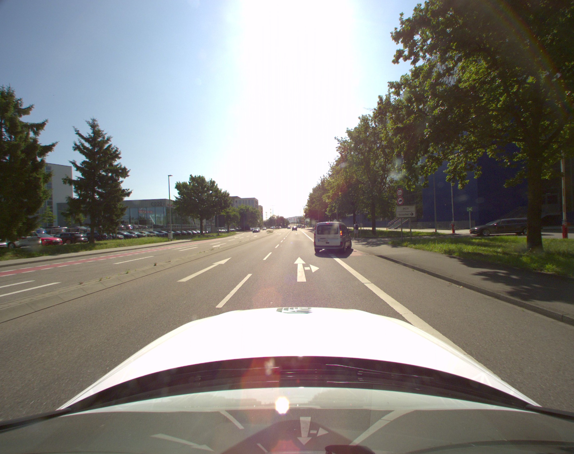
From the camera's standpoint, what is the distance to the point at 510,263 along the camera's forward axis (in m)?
6.72

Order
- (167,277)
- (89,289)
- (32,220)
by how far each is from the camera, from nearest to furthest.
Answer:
(89,289), (167,277), (32,220)

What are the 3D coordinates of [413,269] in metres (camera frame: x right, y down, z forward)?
(4.14, 1.47, 7.28)

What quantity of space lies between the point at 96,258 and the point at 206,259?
9.43m

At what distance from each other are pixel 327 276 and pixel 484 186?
110 feet

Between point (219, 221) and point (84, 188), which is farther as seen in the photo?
point (219, 221)

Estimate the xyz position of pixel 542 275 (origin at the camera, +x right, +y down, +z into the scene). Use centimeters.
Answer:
(633, 123, 542)

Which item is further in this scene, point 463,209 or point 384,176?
point 463,209

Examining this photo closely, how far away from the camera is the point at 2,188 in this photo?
570 inches

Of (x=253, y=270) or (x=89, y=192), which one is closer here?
(x=253, y=270)

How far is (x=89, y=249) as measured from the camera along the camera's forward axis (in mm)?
20360

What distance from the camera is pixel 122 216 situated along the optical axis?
2506 centimetres

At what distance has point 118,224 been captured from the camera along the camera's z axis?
24692 millimetres

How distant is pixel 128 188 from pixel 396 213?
27.3 meters

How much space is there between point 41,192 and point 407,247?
85.1ft

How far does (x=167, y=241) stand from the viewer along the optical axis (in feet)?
104

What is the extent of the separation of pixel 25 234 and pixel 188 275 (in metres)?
19.0

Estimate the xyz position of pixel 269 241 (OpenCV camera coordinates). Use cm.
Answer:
(-239, 168, 2351)

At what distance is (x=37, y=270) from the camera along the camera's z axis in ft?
31.6

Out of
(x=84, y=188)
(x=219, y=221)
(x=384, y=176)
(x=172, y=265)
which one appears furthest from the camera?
(x=219, y=221)

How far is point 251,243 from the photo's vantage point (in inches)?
801

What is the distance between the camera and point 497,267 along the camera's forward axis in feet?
21.2

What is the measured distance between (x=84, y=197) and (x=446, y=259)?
30565 mm
